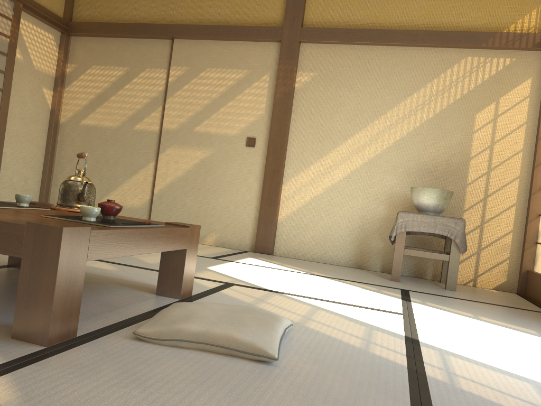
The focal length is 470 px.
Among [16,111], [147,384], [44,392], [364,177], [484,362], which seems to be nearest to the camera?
[44,392]

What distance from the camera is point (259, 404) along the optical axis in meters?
1.15

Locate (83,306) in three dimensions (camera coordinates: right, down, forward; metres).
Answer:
(-0.74, 0.41, 1.85)

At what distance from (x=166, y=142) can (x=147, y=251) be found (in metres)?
3.57

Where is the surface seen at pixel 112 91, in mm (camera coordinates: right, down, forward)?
(-1850, -1300, 5478)

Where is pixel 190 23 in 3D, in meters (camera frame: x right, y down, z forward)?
(-0.89, -2.00, 5.22)

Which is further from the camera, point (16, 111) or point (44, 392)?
point (16, 111)

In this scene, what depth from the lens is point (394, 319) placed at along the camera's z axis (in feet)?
7.84

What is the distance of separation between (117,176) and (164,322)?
416cm

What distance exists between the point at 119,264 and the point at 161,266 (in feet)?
2.94

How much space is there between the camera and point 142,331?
1.52m

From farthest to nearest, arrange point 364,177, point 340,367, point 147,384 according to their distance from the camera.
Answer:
1. point 364,177
2. point 340,367
3. point 147,384

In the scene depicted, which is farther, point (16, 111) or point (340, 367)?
point (16, 111)

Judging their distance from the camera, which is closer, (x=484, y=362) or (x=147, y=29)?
(x=484, y=362)

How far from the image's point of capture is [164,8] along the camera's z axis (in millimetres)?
5313

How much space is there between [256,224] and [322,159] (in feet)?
3.17

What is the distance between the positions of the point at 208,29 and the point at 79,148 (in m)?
2.08

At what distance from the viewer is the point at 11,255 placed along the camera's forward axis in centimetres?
140

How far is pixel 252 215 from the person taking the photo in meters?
4.95

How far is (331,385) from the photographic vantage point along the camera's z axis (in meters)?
1.34

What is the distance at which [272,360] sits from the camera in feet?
4.76

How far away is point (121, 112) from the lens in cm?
543

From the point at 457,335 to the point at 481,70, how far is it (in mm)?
3117
